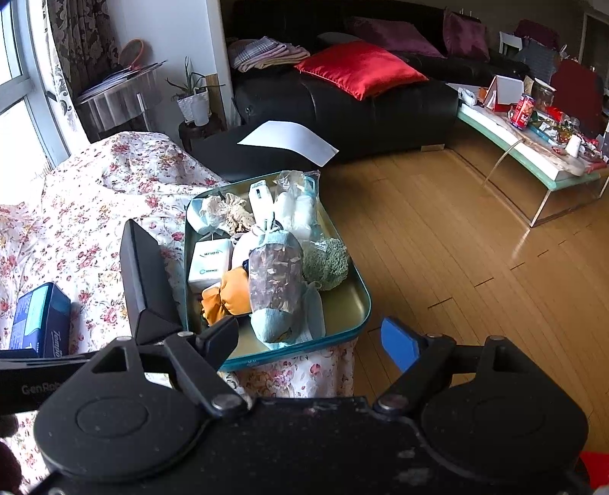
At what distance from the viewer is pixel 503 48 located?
211.6 cm

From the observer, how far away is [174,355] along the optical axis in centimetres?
7.8

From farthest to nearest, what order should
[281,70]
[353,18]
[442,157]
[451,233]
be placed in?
[353,18]
[442,157]
[281,70]
[451,233]

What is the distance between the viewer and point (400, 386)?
2.65 inches

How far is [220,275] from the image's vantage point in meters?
0.317

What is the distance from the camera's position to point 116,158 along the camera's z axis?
526mm

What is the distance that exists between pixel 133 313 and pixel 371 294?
1.996 feet

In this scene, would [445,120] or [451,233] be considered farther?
[445,120]

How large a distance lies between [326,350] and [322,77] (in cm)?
101.8

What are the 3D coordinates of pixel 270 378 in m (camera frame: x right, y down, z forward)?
(-0.044, 0.135, 0.282)

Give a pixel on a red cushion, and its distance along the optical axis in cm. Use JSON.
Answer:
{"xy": [357, 67], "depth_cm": 91.4}

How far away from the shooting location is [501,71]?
1631 millimetres

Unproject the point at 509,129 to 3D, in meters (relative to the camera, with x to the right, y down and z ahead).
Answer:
(0.787, -0.484, 0.843)

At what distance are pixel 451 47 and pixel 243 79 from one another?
2007mm

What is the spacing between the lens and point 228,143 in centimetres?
76.4

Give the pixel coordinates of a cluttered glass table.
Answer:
[532, 152]

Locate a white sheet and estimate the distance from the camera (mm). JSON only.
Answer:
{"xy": [289, 142], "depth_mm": 740}

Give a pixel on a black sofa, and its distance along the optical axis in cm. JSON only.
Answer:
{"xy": [342, 110], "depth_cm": 92.5}

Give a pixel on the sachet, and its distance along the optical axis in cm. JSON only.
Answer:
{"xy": [273, 278], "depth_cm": 25.0}

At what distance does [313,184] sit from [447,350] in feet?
1.144

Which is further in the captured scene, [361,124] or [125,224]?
[361,124]

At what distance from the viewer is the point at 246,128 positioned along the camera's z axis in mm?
828
